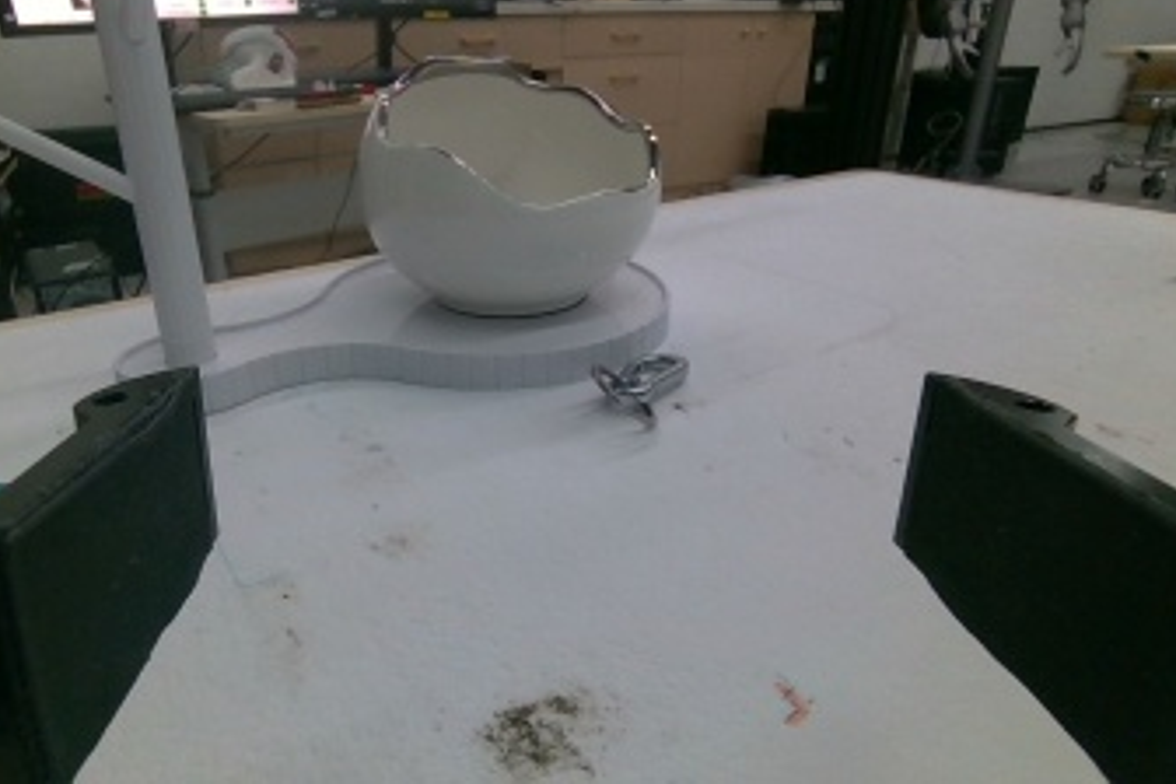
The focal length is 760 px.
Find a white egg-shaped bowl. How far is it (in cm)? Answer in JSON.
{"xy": [509, 166], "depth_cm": 39.4}
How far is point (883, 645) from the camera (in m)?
0.176
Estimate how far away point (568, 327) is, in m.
0.333
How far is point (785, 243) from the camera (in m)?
0.506
